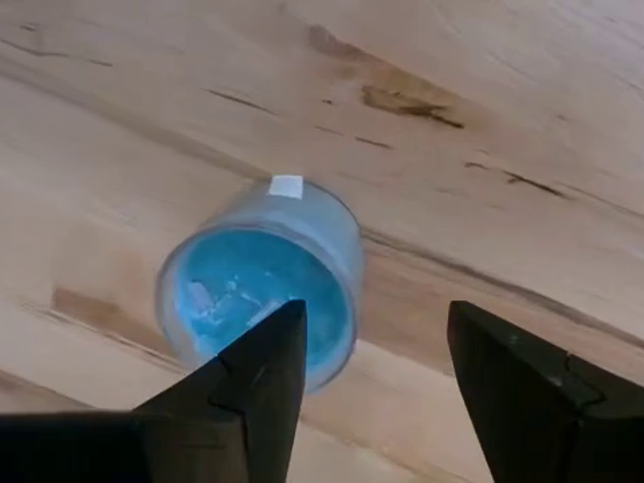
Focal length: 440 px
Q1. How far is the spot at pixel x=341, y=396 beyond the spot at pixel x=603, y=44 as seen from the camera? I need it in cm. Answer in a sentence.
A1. I'd say 6.2 cm.

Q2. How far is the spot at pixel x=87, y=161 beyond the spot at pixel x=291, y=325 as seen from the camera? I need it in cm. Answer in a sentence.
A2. I'd say 6.1 cm.

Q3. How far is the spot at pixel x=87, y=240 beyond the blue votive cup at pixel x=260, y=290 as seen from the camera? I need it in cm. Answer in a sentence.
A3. I'd say 4.6 cm.

